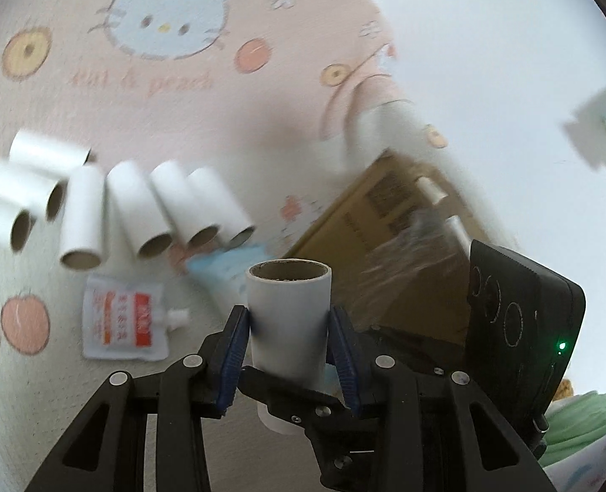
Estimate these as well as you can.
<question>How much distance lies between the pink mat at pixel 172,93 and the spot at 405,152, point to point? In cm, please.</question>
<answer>Roughly 42.1 cm</answer>
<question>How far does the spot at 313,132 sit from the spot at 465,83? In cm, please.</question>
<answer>Roughly 38.7 cm</answer>
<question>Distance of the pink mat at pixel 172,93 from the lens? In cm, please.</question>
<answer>Roughly 27.2 cm</answer>
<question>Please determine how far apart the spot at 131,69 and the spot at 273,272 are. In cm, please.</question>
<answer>Roughly 30.8 cm</answer>
